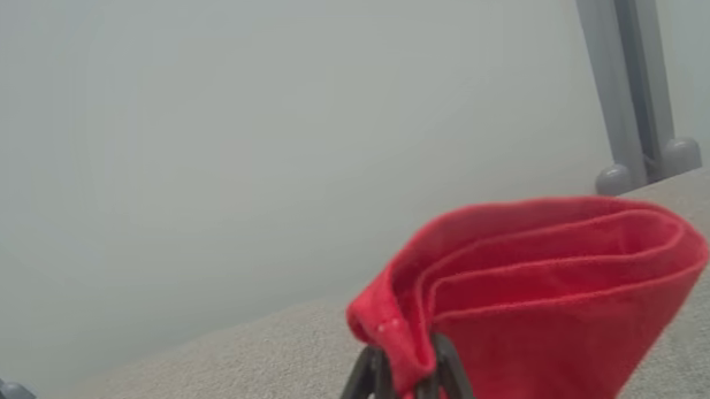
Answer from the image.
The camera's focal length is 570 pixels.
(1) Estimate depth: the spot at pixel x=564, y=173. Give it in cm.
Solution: 62.5 centimeters
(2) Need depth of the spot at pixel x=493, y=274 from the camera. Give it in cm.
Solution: 11.8 centimeters
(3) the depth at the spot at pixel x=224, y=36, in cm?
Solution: 62.2 centimeters
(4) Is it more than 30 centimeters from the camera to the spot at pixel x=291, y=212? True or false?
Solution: true
